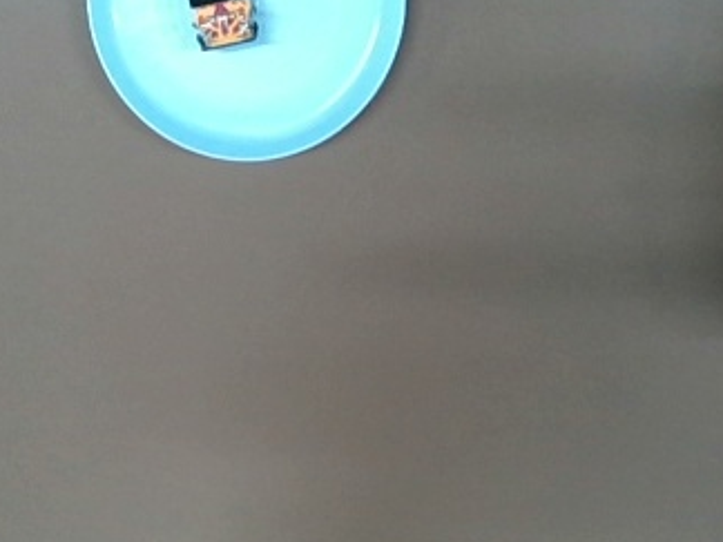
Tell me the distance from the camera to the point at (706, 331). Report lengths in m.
Approximately 0.592 m.
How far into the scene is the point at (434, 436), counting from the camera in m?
Close to 0.606 m.
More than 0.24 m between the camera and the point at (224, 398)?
yes
